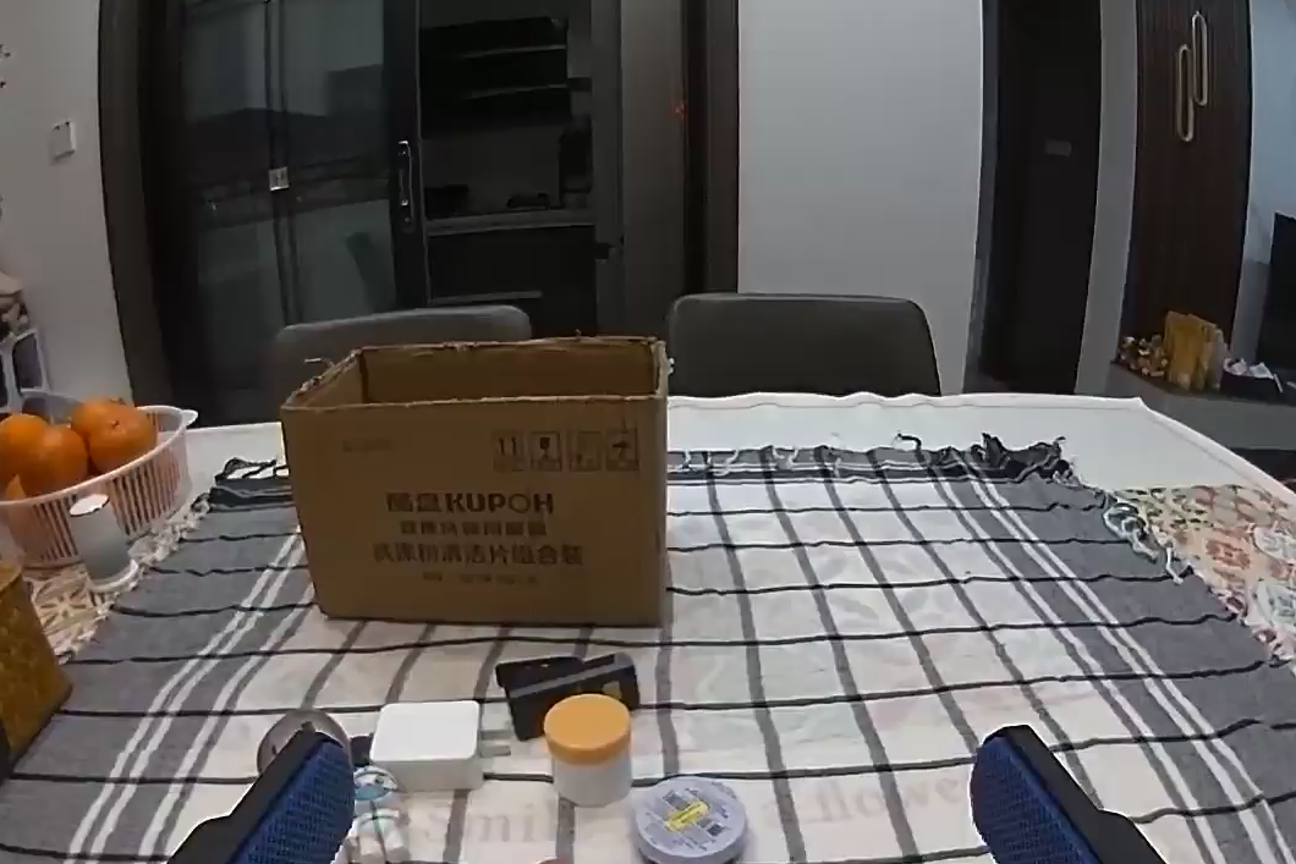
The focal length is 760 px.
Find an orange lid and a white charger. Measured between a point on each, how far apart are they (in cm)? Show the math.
Orange lid: pixel (589, 722), depth ≈ 33.6 cm
White charger: pixel (427, 744), depth ≈ 34.3 cm
Difference in the image plane ≈ 8.2 cm
Depth difference = 34.3 - 33.6 = 0.7 cm
Total distance = √(difference in the image plane² + depth difference²) = √(8.2² + 0.7²) = 8.2 cm
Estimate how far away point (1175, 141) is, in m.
2.12
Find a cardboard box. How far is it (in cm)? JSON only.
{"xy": [461, 479], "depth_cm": 42.1}
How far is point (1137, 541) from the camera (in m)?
0.55
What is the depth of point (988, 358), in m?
3.63
